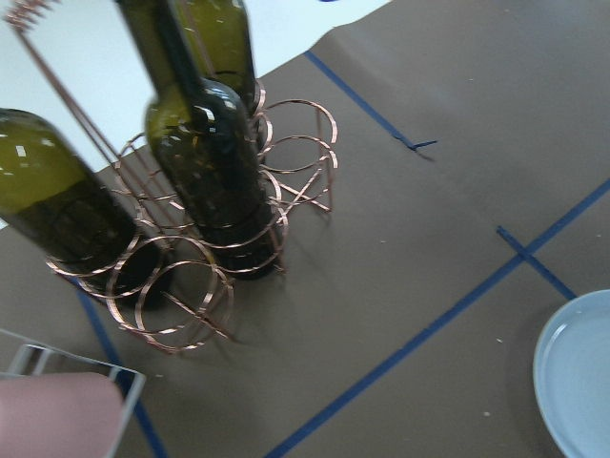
the point at [334, 20] observed depth:
0.644 meters
the point at [97, 218] observed depth:
0.373 meters
the point at [292, 329] observed depth:
0.448 meters
the point at [305, 269] observed depth:
0.476 meters
the point at [368, 58] observed depth:
0.609 meters
the point at [596, 257] observed depth:
0.462 meters
measured depth of the point at [226, 325]:
0.454 meters
